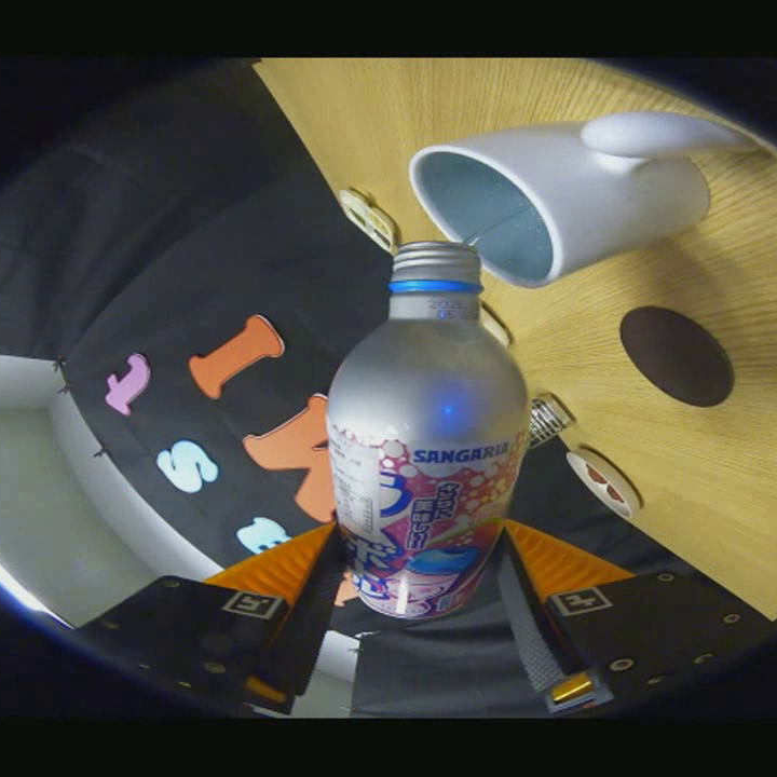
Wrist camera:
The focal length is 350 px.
Q1. Which is further off, the silver bottle seen at x=426, y=433 or the dark brown round coaster seen at x=676, y=357? Use a full sentence.
A1. Checking the silver bottle seen at x=426, y=433 against the dark brown round coaster seen at x=676, y=357, the farther from the camera turns out to be the dark brown round coaster.

Q2. In this image, is the silver bottle seen at x=426, y=433 narrower than 0.14m?
A2. Yes.

Q3. Tell me the distance from the viewpoint to the white mug seen at x=572, y=194. Use meters. Use a full sentence.
A3. In this image, the depth of the white mug seen at x=572, y=194 is roughly 0.067m.

Q4. If you measured straight from the dark brown round coaster seen at x=676, y=357 to the silver bottle seen at x=426, y=433 with a ruler, what would you get, in meters? Use a full sentence.
A4. distance from the dark brown round coaster seen at x=676, y=357 to the silver bottle seen at x=426, y=433 is roughly 0.207m

